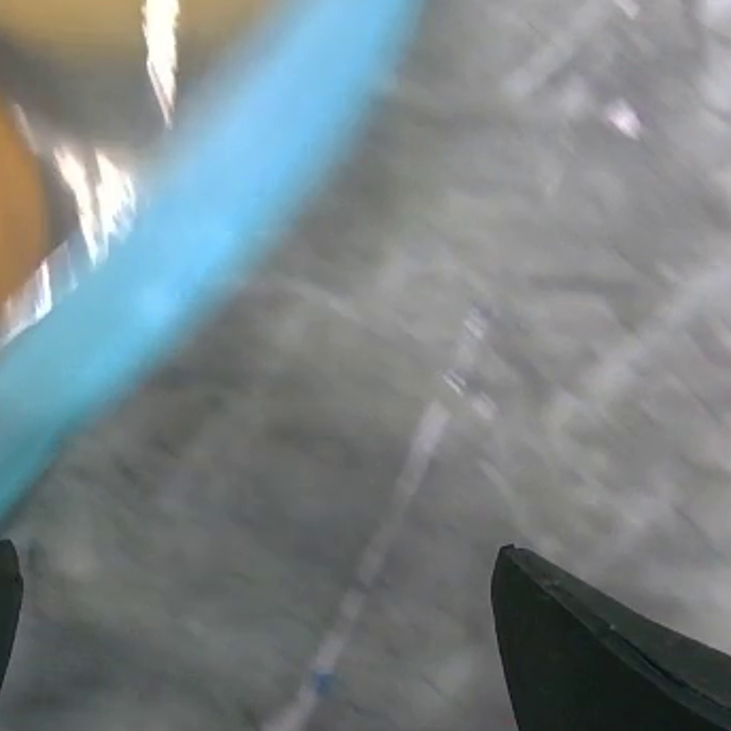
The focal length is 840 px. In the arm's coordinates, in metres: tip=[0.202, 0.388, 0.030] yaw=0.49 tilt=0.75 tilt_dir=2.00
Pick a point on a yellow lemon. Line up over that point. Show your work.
Yellow lemon: pixel (75, 7)
Where the gripper would land: (251, 548)
Gap right in the picture ≈ -0.030 m
Gap up in the picture ≈ 0.100 m
Picture right, in the arm's axes = (cos(yaw), sin(yaw)) = (cos(0.49), sin(0.49)) = (0.882, 0.471)
Picture up, in the arm's axes = (-sin(yaw), cos(yaw)) = (-0.471, 0.882)
Move = gap right · picture right + gap up · picture up = -0.030 · (0.882, 0.471) + 0.100 · (-0.471, 0.882) = (-0.074, 0.074) m
Target = tip + move = (0.202, 0.388) + (-0.074, 0.074) = (0.128, 0.462) m
Distance to move = √((-0.074)² + 0.074²) = 0.105 m
Already lined up (within 0.02 m)? 0.105 ≥ 0.02, so no
